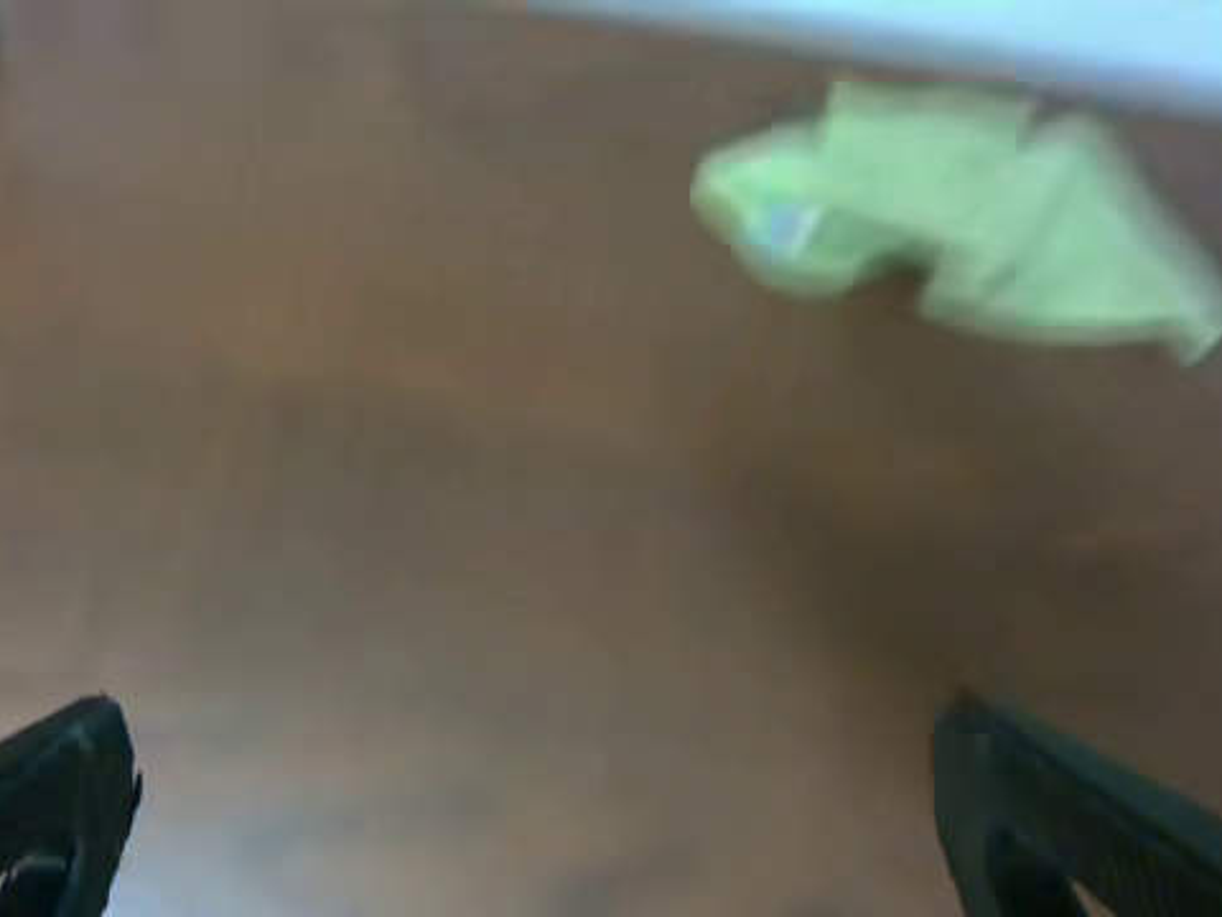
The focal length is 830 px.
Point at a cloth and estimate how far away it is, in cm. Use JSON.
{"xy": [920, 179], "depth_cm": 46.7}
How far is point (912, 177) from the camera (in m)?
0.472
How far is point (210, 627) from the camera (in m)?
0.398
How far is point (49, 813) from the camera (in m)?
0.081
